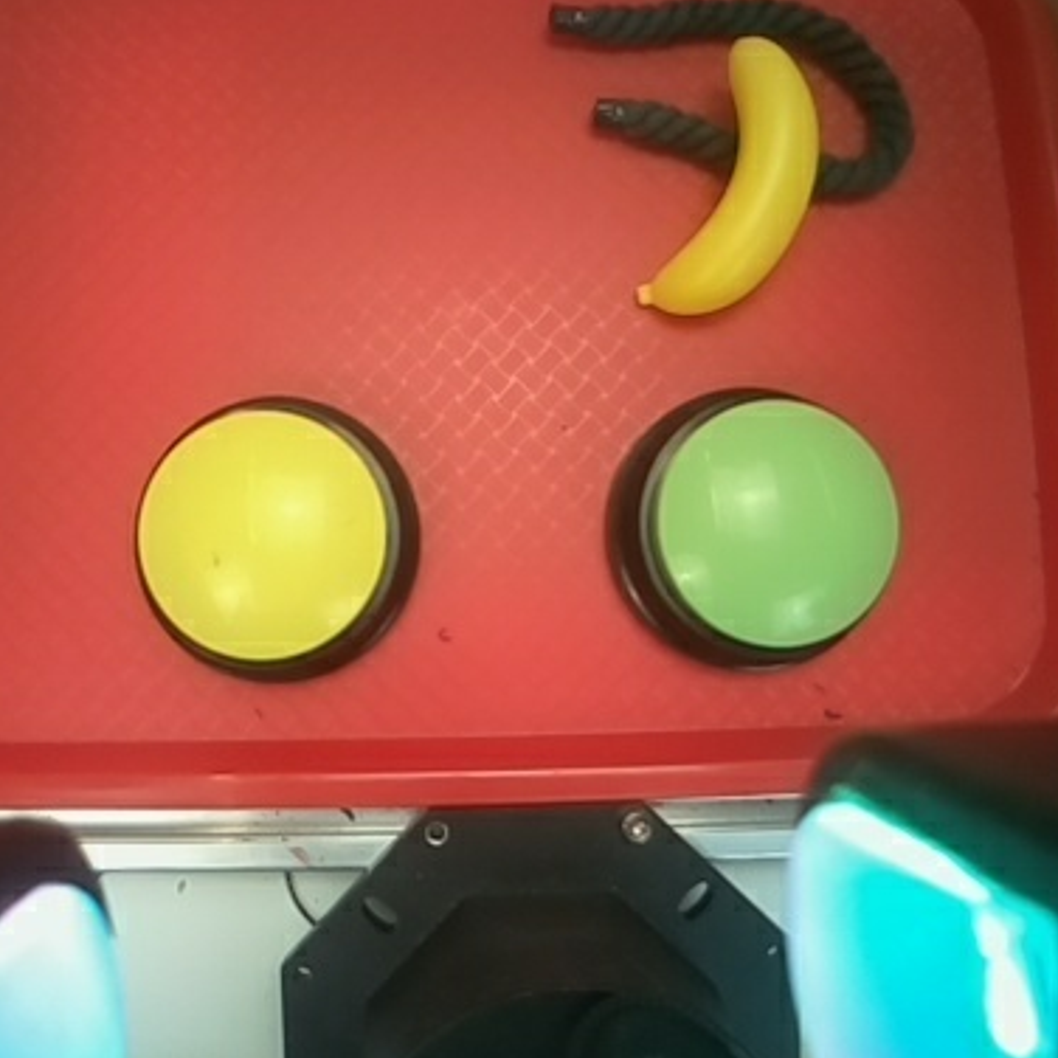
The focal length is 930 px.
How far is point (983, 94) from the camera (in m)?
0.32
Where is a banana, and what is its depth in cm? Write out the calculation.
Pixel: (752, 181)
Edge pixels: (697, 314), (795, 62)
Span in the image = sqrt((795 - 697)^2 + (314 - 62)^2) = 270 px
True span: about 8.2 cm
Distance from the camera = focal length * true span / span in the image = 930 * 8.2 / 270 = 28.2 cm
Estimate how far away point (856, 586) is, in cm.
26.7
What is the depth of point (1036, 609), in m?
0.30
